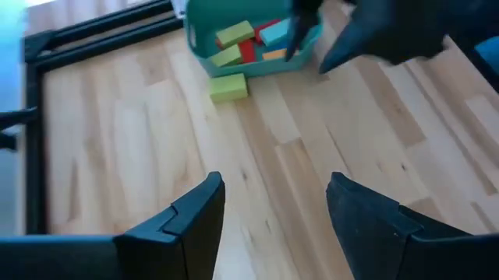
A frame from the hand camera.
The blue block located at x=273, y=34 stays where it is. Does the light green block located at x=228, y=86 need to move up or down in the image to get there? up
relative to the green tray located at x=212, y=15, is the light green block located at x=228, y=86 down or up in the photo down
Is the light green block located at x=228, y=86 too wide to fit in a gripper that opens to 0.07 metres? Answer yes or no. no
